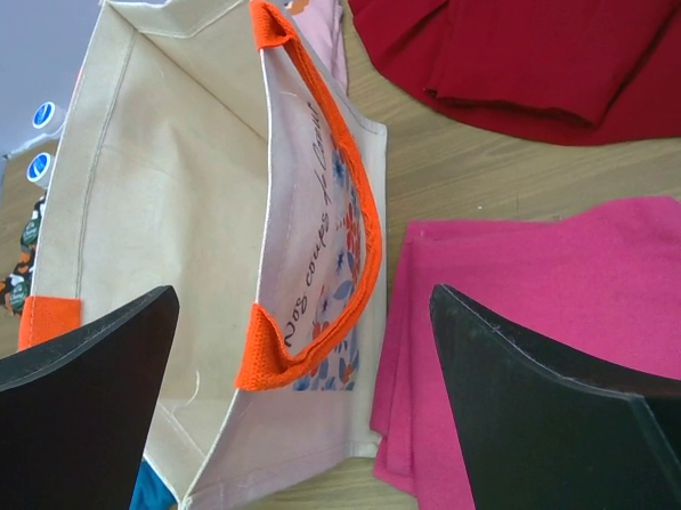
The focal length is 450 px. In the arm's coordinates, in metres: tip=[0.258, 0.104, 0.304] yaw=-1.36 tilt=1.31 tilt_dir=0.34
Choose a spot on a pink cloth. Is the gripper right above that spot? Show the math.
Pink cloth: at (591, 278)
Spot straight below the gripper: (455, 377)
Offset right in the picture ~ 0.114 m
Offset up in the picture ~ 0.067 m
Picture right, in the arm's axes = (cos(yaw), sin(yaw)) = (cos(-1.36), sin(-1.36)) = (0.209, -0.978)
Picture up, in the arm's axes = (-sin(yaw), cos(yaw)) = (0.978, 0.209)
Move = offset right * picture right + offset up * picture up = 0.114 * (0.209, -0.978) + 0.067 * (0.978, 0.209) = (0.089, -0.097) m
New position = tip + move = (0.258, 0.104) + (0.089, -0.097) = (0.347, 0.007) m
Distance to move = sqrt(0.089**2 + (-0.097)**2) = 0.132 m
Lined up (within 0.02 m)? 0.132 >= 0.02, so no
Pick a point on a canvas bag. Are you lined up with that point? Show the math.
Canvas bag: at (203, 178)
Spot straight below the gripper: (455, 377)
Offset right in the picture ~ -0.192 m
Offset up in the picture ~ 0.183 m
Picture right, in the arm's axes = (cos(yaw), sin(yaw)) = (cos(-1.36), sin(-1.36)) = (0.209, -0.978)
Picture up, in the arm's axes = (-sin(yaw), cos(yaw)) = (0.978, 0.209)
Move = offset right * picture right + offset up * picture up = -0.192 * (0.209, -0.978) + 0.183 * (0.978, 0.209) = (0.139, 0.226) m
New position = tip + move = (0.258, 0.104) + (0.139, 0.226) = (0.397, 0.330) m
Distance to move = sqrt(0.139**2 + 0.226**2) = 0.265 m
Lined up (within 0.02 m)? 0.265 >= 0.02, so no
